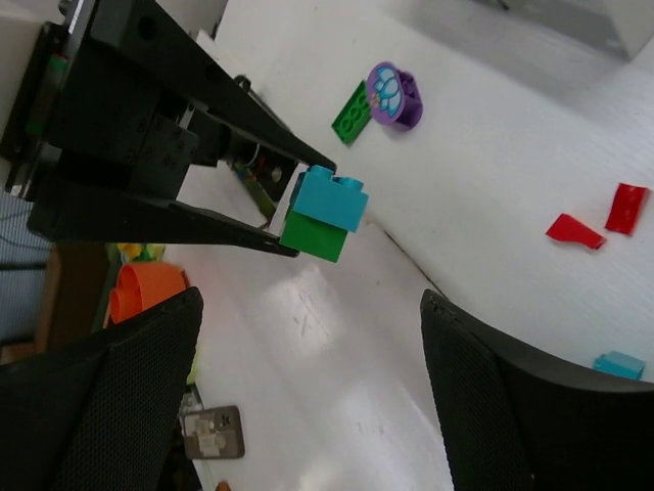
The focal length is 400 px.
what's the forward distance to the green lego @ (x=305, y=234) from the fingertips along the gripper's pointing direction
(Unit: centimeters)
Answer: 5.5 cm.
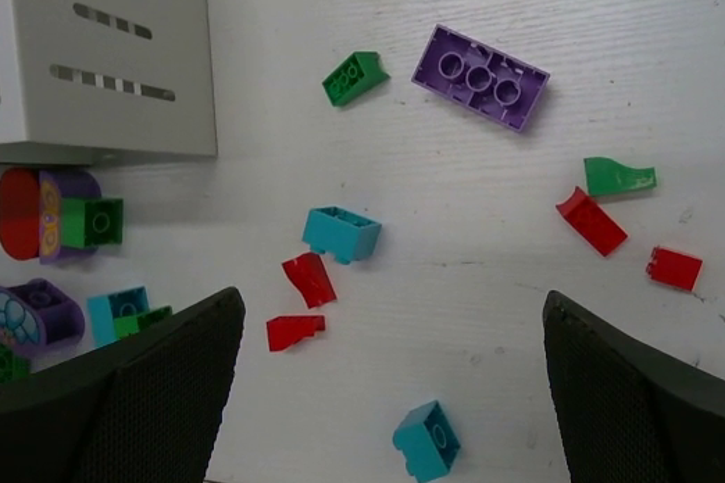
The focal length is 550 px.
what's the forward distance to the green brick @ (x=360, y=74) from the fingertips along the gripper's pointing direction
(Unit: centimeters)
Answer: 17.9 cm.
